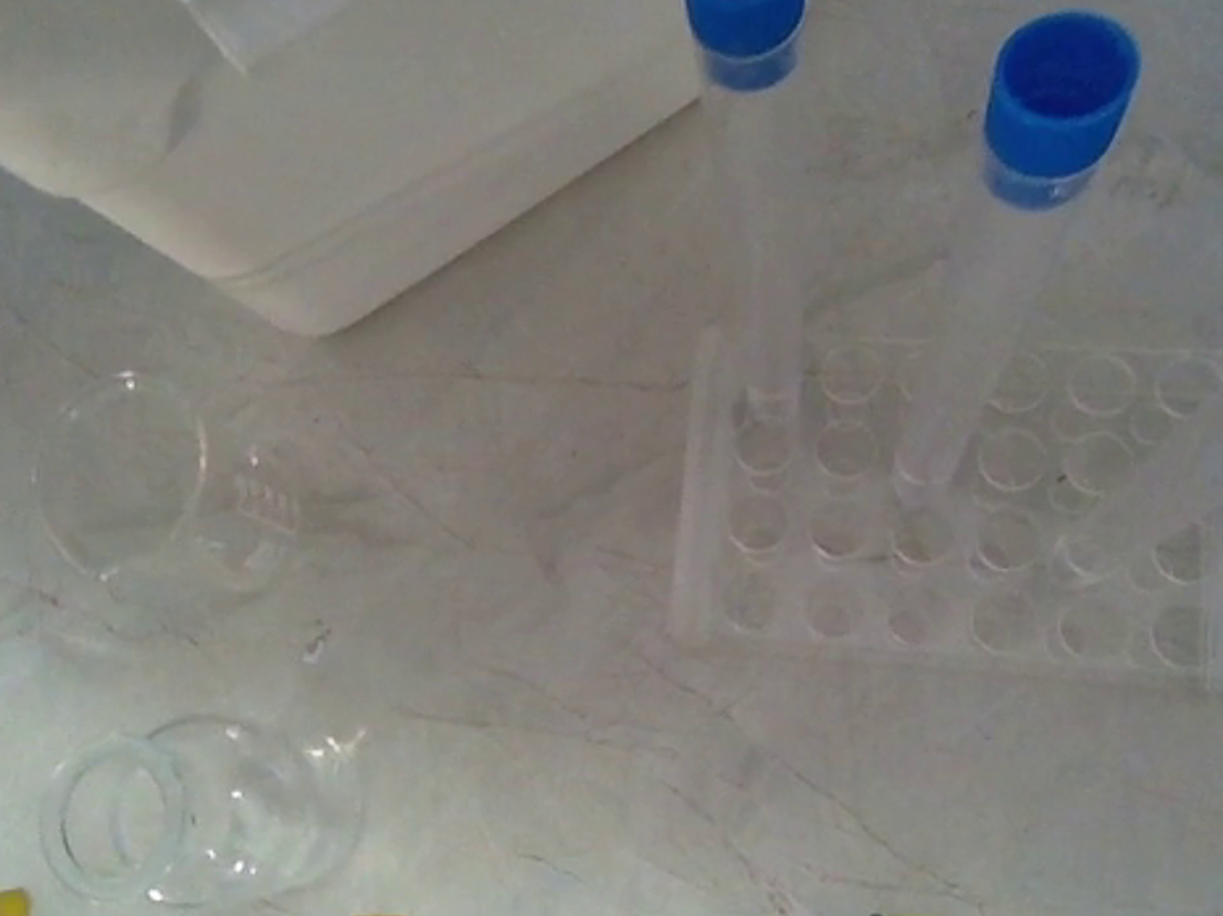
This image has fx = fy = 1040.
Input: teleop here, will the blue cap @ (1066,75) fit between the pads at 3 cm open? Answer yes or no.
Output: yes
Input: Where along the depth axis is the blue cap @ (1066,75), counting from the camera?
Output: It's 11.6 cm away.
